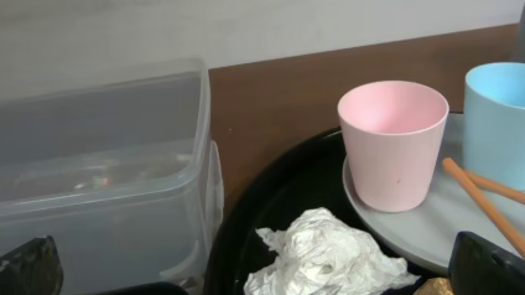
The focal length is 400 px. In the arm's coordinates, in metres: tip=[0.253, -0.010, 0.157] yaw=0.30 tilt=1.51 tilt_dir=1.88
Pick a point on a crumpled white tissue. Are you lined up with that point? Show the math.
Crumpled white tissue: at (326, 264)
Spot straight below the gripper: below the image
Error right in the image ~ 0.027 m
Error up in the image ~ 0.097 m
Image right, in the arm's axes = (cos(yaw), sin(yaw)) = (cos(0.30), sin(0.30)) = (0.955, 0.296)
Image up, in the arm's axes = (-sin(yaw), cos(yaw)) = (-0.296, 0.955)
Move = error right * image right + error up * image up = 0.027 * (0.955, 0.296) + 0.097 * (-0.296, 0.955) = (-0.003, 0.101) m
Goal = tip + move = (0.253, -0.010) + (-0.003, 0.101) = (0.250, 0.091) m
Length of the move = sqrt((-0.003)**2 + 0.101**2) = 0.101 m
Lined up (within 0.02 m)? 0.101 >= 0.02, so no
